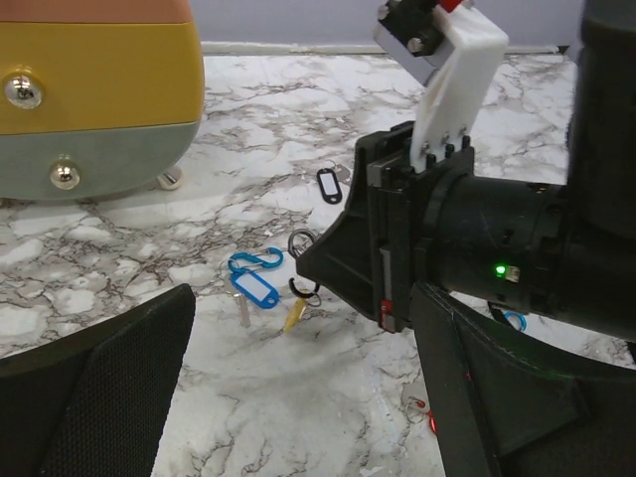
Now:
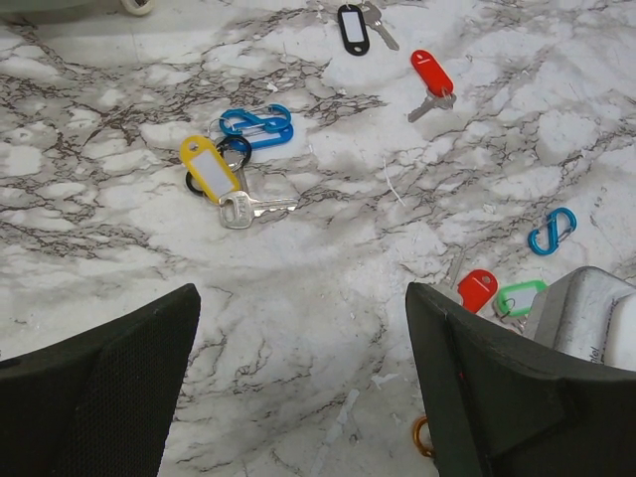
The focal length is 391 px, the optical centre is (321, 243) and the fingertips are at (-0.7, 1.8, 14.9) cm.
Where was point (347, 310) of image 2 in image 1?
[335, 410]
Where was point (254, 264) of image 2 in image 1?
[257, 374]
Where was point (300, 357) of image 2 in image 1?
[296, 454]
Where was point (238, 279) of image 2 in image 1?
[243, 388]
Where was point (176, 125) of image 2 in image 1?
[195, 267]
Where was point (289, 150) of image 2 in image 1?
[282, 280]
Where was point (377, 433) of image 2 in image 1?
out of view
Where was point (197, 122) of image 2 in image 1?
[211, 263]
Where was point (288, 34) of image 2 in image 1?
[280, 193]
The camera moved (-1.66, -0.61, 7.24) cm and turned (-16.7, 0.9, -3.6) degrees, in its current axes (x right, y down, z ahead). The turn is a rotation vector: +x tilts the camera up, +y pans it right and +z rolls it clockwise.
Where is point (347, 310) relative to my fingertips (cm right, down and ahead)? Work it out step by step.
In image 1: (335, 410)
Lens distortion: small
Corrected for the turn = (335, 410) rotated by (16.7, -0.9, 3.6) degrees = (322, 287)
Shift in x = 322 - 347 = -25 px
Pixels from centre = 322 - 321 = 1 px
Depth = (focal length * move right - pixels from centre * move ahead) / shift = (391 * (-1.66) - 1 * 7.24) / (-25) = (-649.06 - 7.24) / (-25) = -656.3 / (-25) = 26.3 cm
Right of the camera = (x - centre x) * depth / focal length = (347 - 321) * 26.3 / 391 = 1.7 cm
Down from the camera = (y - centre y) * depth / focal length = (310 - 243) * 26.3 / 391 = 4.5 cm
Offset = (right, down, depth) - fingertips = (1.7, 4.5, 26.3) - (-0.7, 1.8, 14.9) = (2.4, 2.7, 11.4) cm
Would the fingertips close on that exact spot? no
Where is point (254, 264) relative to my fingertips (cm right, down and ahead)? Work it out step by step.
In image 1: (257, 374)
Lens distortion: small
Corrected for the turn = (257, 374) rotated by (16.7, -0.9, 3.6) degrees = (250, 252)
Shift in y = 252 - 264 = -12 px
Pixels from centre = 252 - 243 = 9 px
Depth = (focal length * move down - pixels from centre * move ahead) / shift = (391 * (-0.61) - 9 * 7.24) / (-12) = (-238.51 - 65.16) / (-12) = -303.67 / (-12) = 25.3 cm
Right of the camera = (x - centre x) * depth / focal length = (254 - 321) * 25.3 / 391 = -4.3 cm
Down from the camera = (y - centre y) * depth / focal length = (264 - 243) * 25.3 / 391 = 1.4 cm
Offset = (right, down, depth) - fingertips = (-4.3, 1.4, 25.3) - (-0.7, 1.8, 14.9) = (-3.6, -0.4, 10.4) cm
Would the fingertips close on that exact spot? no
